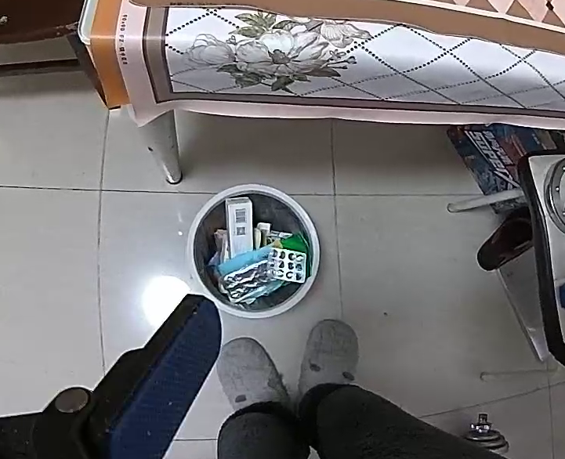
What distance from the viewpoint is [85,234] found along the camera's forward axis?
112.0 cm

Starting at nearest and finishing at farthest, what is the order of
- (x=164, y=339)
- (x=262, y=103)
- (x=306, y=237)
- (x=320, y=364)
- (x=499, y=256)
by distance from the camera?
(x=164, y=339), (x=262, y=103), (x=306, y=237), (x=320, y=364), (x=499, y=256)

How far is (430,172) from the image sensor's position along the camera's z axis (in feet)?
4.142

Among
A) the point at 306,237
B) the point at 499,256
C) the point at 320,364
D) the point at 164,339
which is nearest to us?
the point at 164,339

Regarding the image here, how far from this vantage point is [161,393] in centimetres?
9.8

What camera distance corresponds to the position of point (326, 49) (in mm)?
474

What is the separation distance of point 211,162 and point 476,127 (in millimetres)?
683

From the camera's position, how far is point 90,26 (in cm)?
44.1

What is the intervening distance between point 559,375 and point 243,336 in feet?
3.033

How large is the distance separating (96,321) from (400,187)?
2.803 feet

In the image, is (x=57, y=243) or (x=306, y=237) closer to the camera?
(x=306, y=237)

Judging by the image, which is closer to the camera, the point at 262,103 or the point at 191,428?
the point at 262,103

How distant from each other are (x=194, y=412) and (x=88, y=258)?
1.430ft

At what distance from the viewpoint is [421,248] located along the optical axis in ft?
4.031

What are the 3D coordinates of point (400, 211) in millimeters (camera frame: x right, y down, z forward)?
(310, -47, 1236)

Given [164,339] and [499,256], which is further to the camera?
[499,256]

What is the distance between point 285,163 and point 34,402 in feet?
2.974

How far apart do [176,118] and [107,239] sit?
1.140ft

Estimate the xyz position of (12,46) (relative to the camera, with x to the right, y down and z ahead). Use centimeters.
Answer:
(-80.2, -45.8, 114.3)

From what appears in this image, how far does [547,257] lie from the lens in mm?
804

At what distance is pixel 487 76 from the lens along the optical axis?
507 millimetres

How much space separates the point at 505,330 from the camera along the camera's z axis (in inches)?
48.13

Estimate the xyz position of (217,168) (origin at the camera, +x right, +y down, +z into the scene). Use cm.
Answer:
(-16.4, -14.7, 118.7)
